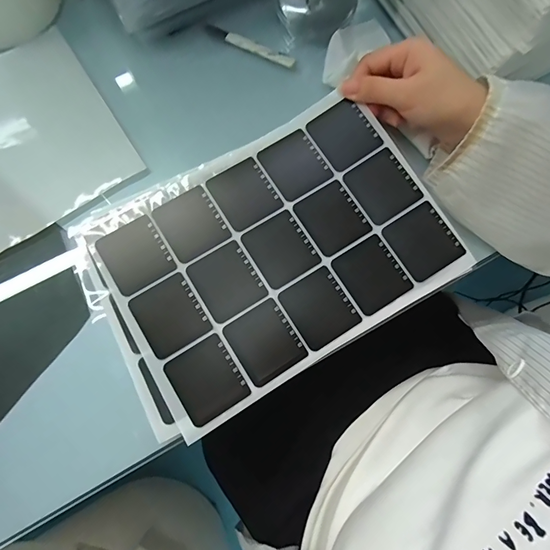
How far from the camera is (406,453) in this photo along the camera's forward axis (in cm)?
28.0

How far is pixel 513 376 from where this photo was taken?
27.5cm

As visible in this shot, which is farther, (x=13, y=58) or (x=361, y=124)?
(x=13, y=58)

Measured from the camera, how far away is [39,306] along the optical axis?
40.1 cm

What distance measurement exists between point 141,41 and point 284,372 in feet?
1.179

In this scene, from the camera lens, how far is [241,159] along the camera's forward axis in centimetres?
32.7

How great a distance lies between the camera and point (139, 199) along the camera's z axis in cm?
31.7

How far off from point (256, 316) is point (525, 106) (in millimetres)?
255

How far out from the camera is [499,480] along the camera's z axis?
0.215 meters

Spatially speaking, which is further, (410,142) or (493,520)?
(410,142)

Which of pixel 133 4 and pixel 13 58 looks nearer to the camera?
pixel 133 4

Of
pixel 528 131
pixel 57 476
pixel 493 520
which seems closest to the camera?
pixel 493 520

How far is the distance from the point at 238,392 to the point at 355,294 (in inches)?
4.83

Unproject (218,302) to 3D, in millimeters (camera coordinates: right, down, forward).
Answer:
(-46, 22, 298)

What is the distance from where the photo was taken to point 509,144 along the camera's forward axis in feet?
0.909

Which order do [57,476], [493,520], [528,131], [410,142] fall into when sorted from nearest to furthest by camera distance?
[493,520] < [528,131] < [410,142] < [57,476]

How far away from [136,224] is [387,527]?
0.291 meters

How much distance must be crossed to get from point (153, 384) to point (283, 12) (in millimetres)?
380

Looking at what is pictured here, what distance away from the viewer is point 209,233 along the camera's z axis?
0.311 metres

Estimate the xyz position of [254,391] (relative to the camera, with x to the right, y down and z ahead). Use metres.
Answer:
(-0.016, 0.090, 0.284)

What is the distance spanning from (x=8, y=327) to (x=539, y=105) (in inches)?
20.59

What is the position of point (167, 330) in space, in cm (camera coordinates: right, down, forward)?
(-8.6, 4.4, 29.2)

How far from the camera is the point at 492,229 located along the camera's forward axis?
0.318 meters
